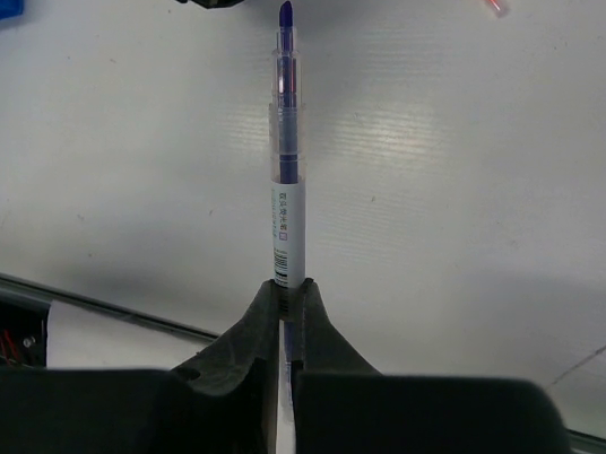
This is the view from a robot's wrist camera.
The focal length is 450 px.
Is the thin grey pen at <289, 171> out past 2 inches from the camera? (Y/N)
Y.
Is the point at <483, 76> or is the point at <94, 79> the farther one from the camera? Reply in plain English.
Looks like the point at <94, 79>.
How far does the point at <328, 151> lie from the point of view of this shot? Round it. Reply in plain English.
It's 13 inches away.
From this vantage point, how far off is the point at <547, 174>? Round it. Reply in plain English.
Maybe 11 inches.
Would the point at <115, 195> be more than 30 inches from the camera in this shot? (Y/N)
N.
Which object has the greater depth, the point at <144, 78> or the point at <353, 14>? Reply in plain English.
It's the point at <144, 78>.
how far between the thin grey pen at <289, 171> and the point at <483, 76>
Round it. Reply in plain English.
Roughly 9 inches in a straight line.
